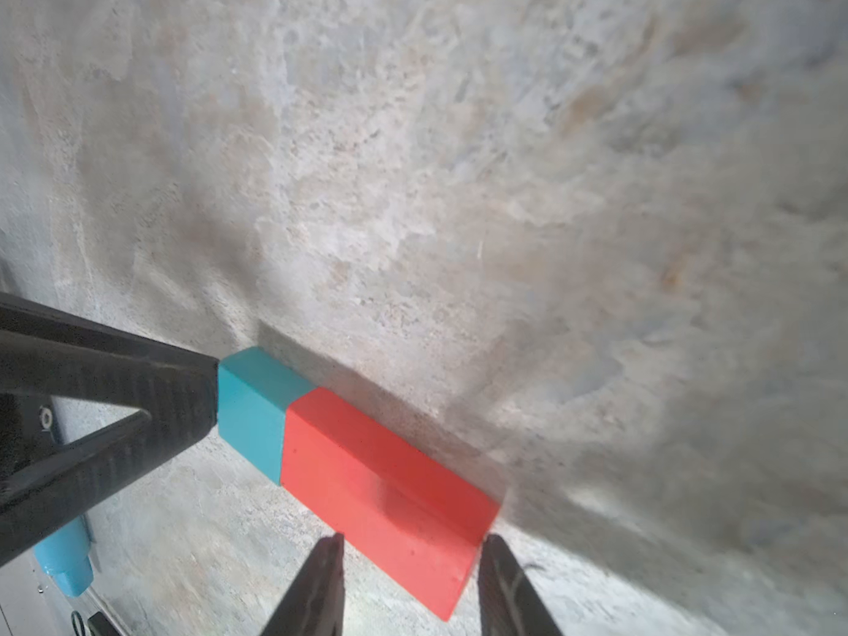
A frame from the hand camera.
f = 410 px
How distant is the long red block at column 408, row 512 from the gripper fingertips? Roughly 0.8 cm
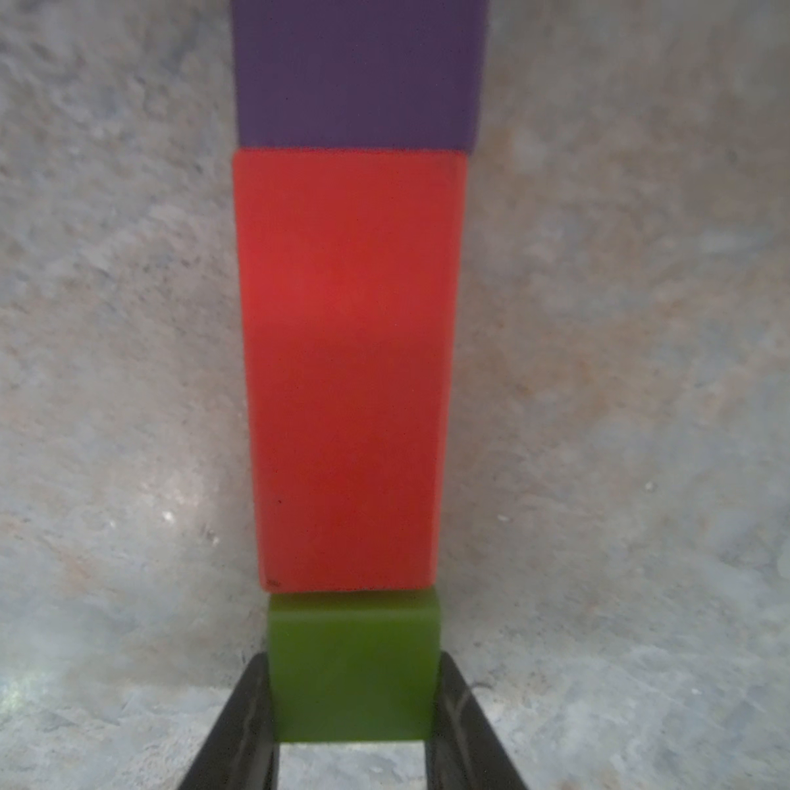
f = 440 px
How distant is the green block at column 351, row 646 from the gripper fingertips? Roughly 2.3 cm
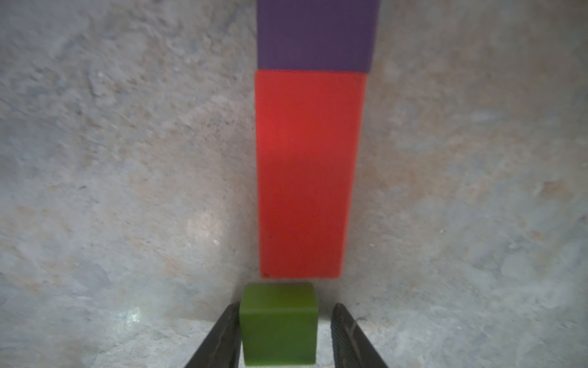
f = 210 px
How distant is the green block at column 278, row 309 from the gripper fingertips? Roughly 1.8 cm
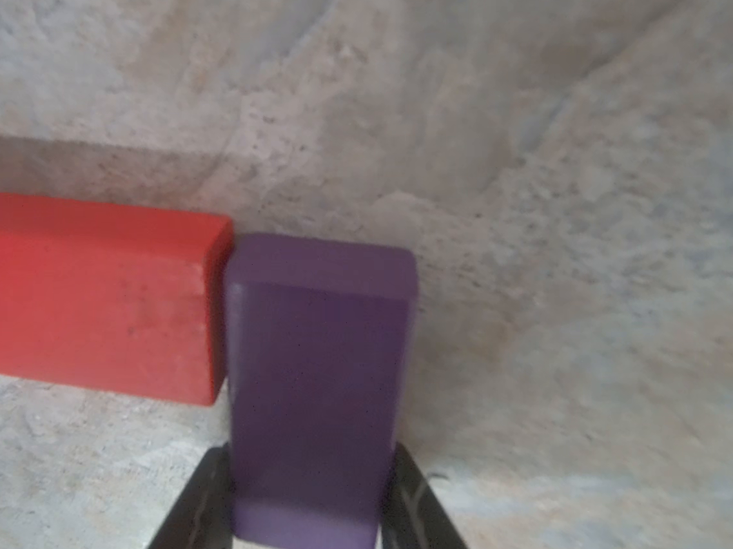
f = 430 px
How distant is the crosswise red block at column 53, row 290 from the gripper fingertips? Roughly 6.2 cm
